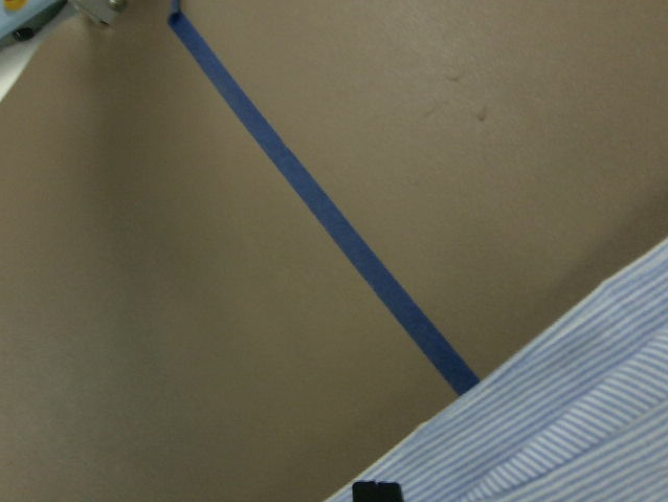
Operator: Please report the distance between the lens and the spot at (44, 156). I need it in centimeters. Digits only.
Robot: 27.8
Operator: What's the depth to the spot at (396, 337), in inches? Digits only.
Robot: 7.6
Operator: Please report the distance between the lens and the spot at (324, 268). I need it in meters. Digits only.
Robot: 0.208
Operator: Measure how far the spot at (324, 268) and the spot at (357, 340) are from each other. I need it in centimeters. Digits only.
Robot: 3.4
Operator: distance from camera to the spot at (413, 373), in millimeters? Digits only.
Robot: 188
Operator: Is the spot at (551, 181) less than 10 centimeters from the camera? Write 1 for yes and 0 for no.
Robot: 0
